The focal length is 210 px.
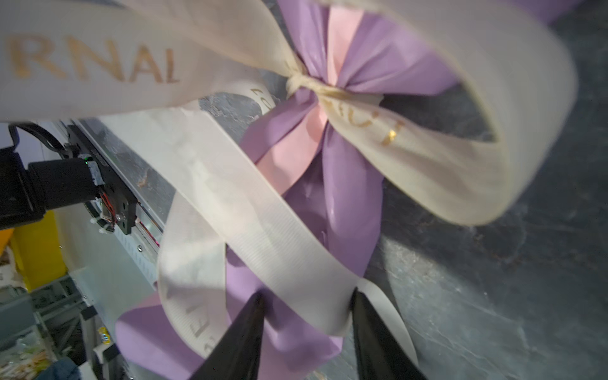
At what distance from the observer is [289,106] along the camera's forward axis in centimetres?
8.6

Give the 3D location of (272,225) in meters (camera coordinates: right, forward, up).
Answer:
(-0.012, 0.076, -0.014)

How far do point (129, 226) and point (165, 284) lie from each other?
0.982 feet

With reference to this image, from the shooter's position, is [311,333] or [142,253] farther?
[142,253]

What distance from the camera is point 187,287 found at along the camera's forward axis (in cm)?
8.7

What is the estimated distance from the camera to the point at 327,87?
74mm

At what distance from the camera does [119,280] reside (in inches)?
15.90

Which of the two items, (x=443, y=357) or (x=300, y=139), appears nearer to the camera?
(x=300, y=139)

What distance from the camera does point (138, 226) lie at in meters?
0.307

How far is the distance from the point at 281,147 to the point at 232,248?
1.54 inches

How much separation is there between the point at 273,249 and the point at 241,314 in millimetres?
26

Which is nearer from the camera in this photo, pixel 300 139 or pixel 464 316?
pixel 300 139

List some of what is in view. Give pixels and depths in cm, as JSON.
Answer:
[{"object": "cream lettered ribbon", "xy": [250, 230], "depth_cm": 7.6}]

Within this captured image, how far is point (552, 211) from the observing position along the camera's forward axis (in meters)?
0.085

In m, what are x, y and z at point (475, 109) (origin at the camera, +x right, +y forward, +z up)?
(0.071, 0.090, 0.029)

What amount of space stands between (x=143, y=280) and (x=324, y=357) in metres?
0.362

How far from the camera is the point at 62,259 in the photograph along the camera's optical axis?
63.2cm

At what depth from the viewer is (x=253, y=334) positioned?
80mm
